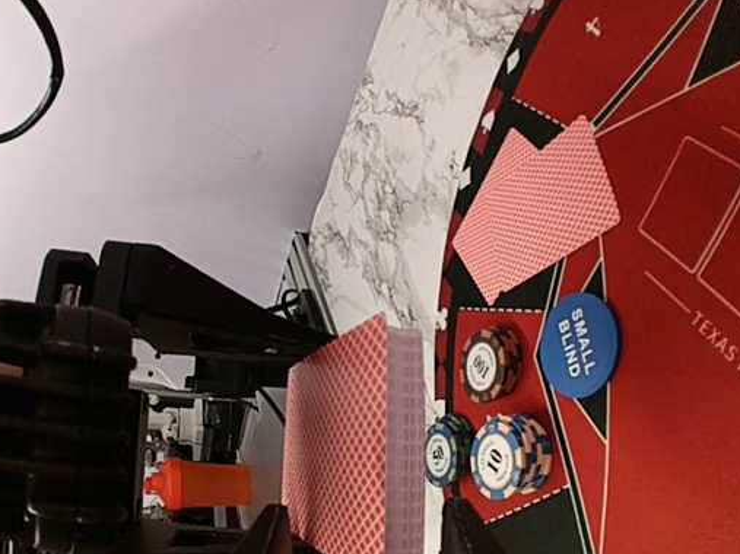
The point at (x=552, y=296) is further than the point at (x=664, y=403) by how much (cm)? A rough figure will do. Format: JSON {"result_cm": 7}
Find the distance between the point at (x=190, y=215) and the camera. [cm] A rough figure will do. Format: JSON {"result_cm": 66}
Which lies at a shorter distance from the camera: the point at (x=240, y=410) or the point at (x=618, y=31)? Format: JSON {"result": "point at (x=618, y=31)"}
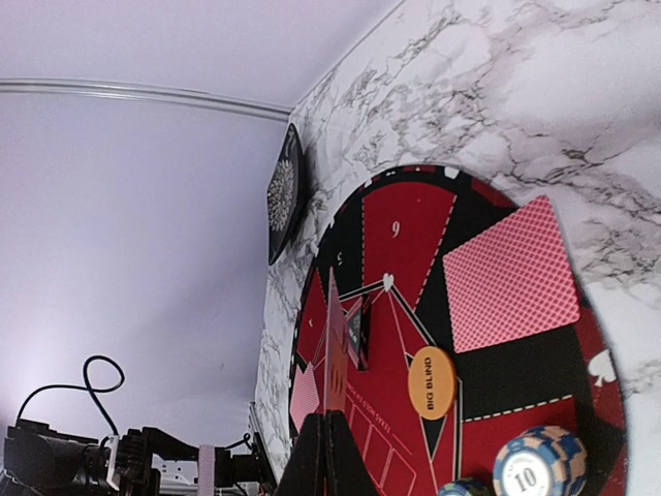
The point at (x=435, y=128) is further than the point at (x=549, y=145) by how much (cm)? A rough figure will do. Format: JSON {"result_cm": 10}
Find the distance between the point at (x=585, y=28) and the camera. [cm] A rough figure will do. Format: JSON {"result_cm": 12}
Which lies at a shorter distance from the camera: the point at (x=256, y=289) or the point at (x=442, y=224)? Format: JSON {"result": "point at (x=442, y=224)"}
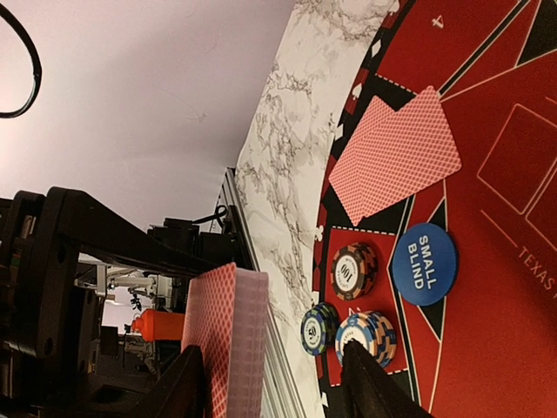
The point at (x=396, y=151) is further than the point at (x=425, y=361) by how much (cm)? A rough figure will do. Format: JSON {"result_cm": 5}
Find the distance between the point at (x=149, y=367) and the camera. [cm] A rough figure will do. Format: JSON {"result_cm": 285}
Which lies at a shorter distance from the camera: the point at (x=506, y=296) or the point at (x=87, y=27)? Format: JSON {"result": "point at (x=506, y=296)"}
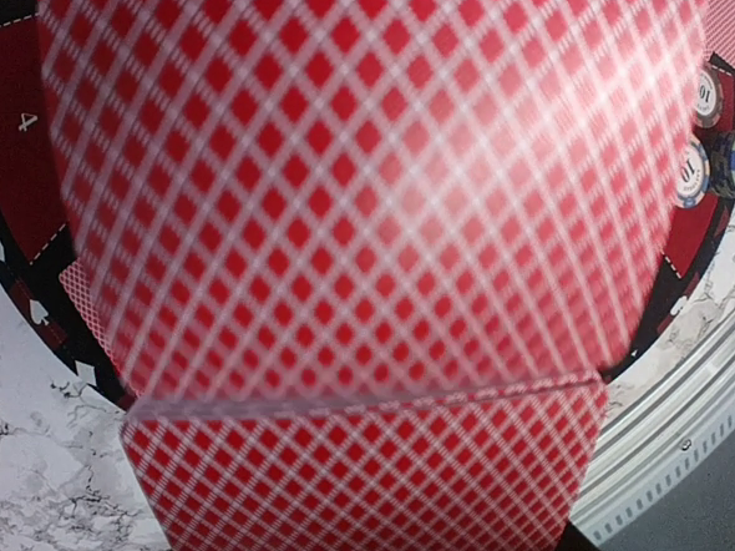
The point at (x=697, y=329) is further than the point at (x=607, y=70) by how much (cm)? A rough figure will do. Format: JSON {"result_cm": 18}
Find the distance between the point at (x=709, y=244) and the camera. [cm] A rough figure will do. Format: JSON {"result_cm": 20}
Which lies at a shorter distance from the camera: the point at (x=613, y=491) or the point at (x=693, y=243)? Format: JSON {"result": "point at (x=693, y=243)"}
